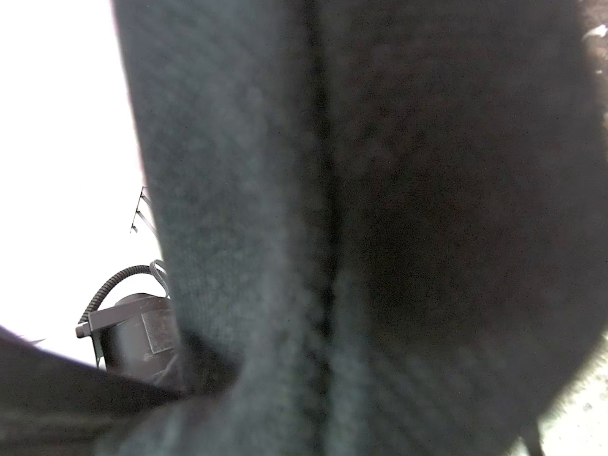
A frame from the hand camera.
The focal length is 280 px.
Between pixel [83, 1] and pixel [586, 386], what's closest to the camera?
pixel [586, 386]

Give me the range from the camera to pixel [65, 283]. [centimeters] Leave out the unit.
51.1

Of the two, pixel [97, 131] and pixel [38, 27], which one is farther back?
pixel [97, 131]

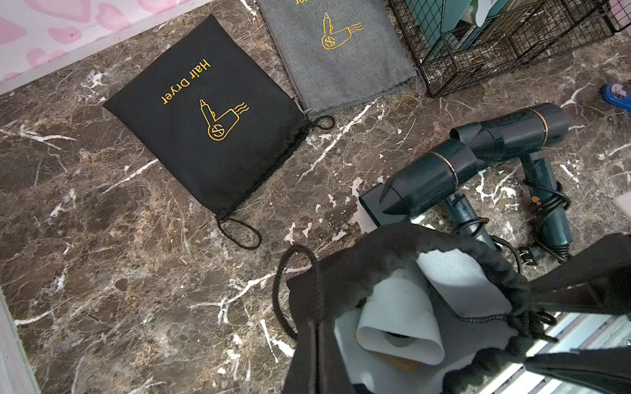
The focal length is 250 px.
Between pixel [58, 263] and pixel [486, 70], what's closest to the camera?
pixel [58, 263]

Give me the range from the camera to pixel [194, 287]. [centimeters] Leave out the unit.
34.4

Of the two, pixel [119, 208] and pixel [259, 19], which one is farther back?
pixel [259, 19]

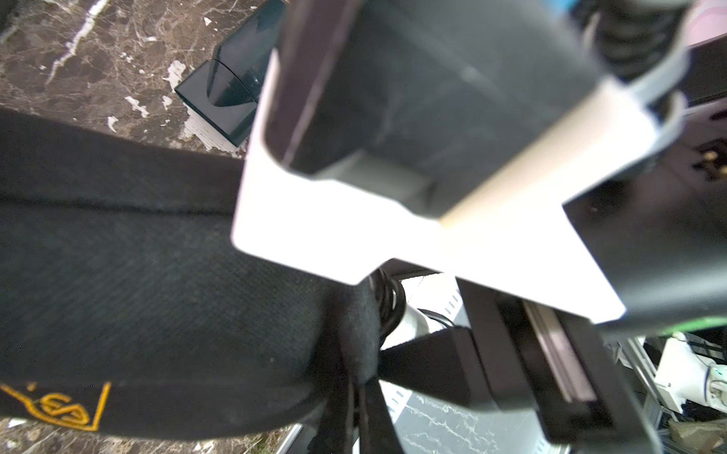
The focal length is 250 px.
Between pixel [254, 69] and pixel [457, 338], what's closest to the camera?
pixel [457, 338]

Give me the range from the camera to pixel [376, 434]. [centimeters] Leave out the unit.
6.1

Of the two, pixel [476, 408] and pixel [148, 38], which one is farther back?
pixel [148, 38]

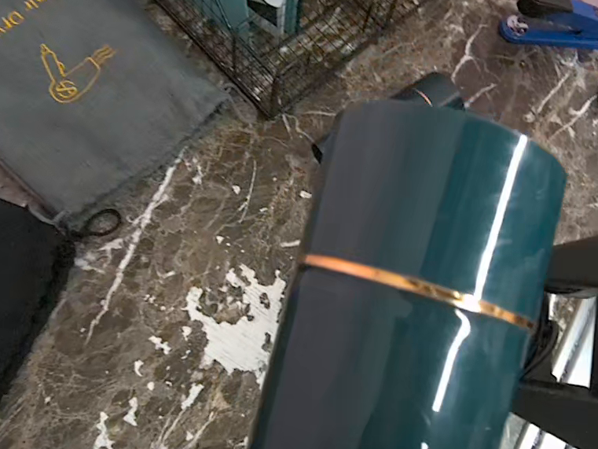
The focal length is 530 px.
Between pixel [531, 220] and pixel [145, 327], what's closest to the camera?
pixel [531, 220]

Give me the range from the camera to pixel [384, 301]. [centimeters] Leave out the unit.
11.3

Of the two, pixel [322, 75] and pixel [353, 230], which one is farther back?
pixel [322, 75]

